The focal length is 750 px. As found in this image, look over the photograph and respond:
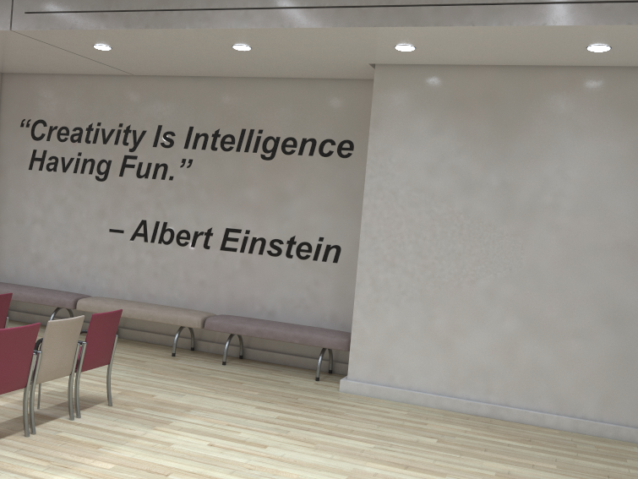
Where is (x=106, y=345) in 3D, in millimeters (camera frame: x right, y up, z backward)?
(-1861, -927, -6496)

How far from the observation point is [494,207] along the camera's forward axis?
24.9 ft

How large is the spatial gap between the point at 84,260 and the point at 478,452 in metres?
6.11

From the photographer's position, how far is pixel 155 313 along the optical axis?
9.15 metres

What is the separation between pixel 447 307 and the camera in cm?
774

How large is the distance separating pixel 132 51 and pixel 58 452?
4.66m

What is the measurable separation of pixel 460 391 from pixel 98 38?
205 inches

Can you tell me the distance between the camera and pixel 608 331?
726cm

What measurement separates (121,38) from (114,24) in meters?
0.39

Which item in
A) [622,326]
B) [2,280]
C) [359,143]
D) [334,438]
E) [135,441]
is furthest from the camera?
[2,280]

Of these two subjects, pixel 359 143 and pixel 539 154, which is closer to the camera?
pixel 539 154

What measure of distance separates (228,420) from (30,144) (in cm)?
584

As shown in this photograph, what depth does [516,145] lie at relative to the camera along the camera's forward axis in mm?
7519

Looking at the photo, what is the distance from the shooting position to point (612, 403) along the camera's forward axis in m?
7.26

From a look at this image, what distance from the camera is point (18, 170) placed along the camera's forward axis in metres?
10.5

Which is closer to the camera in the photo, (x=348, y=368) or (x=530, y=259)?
(x=530, y=259)

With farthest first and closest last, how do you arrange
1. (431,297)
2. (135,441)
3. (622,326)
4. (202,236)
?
(202,236), (431,297), (622,326), (135,441)

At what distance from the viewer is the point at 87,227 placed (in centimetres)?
1013

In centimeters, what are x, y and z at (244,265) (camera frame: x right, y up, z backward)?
(-94, -33, -939)

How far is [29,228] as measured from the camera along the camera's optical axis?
10444 millimetres

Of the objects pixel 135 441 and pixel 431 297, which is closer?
pixel 135 441

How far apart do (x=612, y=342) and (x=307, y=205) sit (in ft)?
12.3

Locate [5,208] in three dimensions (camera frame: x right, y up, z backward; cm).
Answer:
(-450, 45, -1057)
